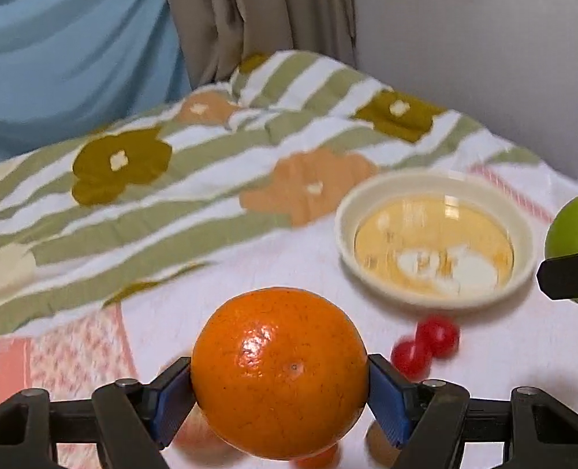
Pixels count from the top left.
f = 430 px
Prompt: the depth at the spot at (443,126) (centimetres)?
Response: 91.0 centimetres from the camera.

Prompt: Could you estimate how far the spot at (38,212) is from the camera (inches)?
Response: Somewhere near 34.9 inches.

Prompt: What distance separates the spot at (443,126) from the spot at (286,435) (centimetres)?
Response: I get 91.9 centimetres.

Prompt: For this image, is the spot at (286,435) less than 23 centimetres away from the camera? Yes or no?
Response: yes

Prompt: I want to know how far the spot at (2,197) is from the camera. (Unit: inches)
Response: 37.9 inches.

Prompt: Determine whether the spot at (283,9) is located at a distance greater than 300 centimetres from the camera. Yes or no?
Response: no

